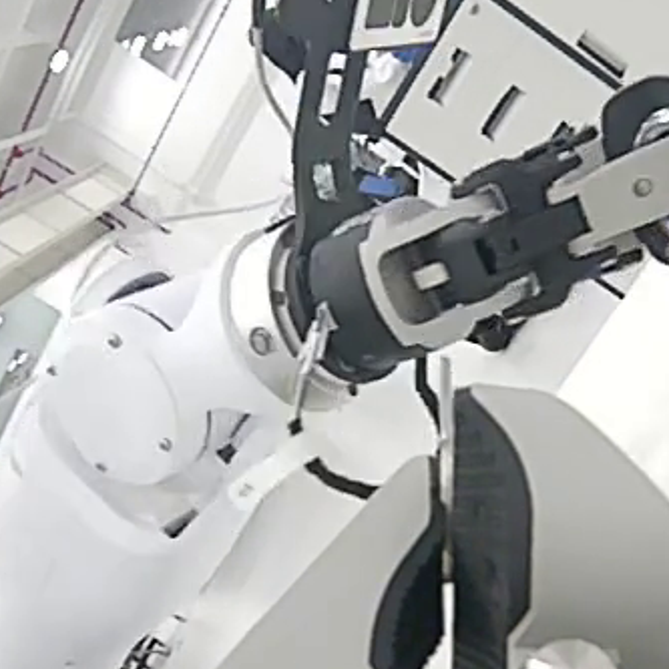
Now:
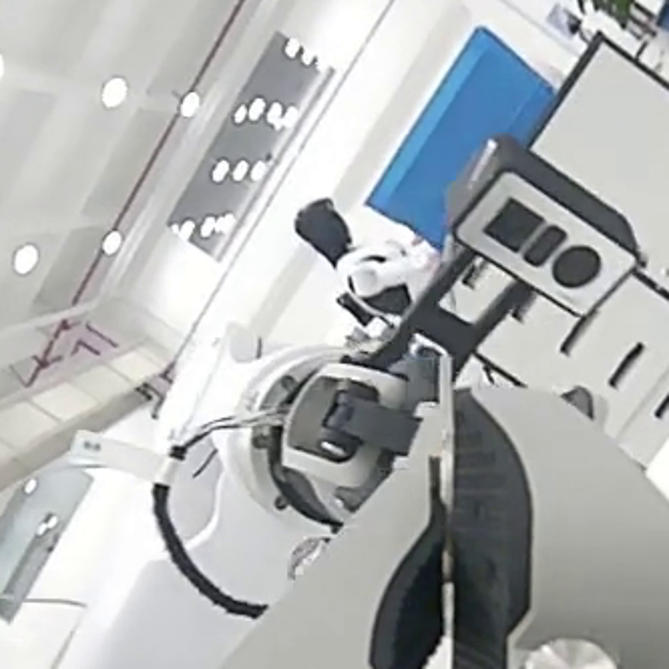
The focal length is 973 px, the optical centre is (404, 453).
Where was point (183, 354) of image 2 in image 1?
[144, 179]
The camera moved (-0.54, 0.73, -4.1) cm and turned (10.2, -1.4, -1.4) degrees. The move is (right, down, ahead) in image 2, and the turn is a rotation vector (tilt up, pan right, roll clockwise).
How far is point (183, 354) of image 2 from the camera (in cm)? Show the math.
In image 1: (144, 179)
Lens distortion: small
With the camera's turn undone = (144, 179) rotated by (-10.2, 1.4, 1.4) degrees = (182, 354)
Parallax in x = 182 − 183 = -1 px, too small to triangulate
Depth by eye ≈ 752.2 cm
